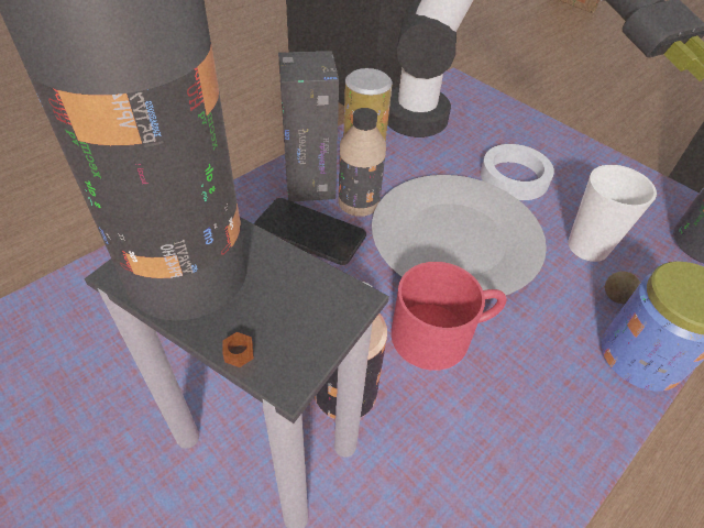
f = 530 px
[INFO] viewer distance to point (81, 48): 188 mm
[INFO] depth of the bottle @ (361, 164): 665 mm
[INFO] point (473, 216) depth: 738 mm
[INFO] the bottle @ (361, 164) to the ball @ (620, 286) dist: 346 mm
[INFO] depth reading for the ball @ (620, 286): 626 mm
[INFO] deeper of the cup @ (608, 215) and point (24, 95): Point (24, 95)
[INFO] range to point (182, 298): 300 mm
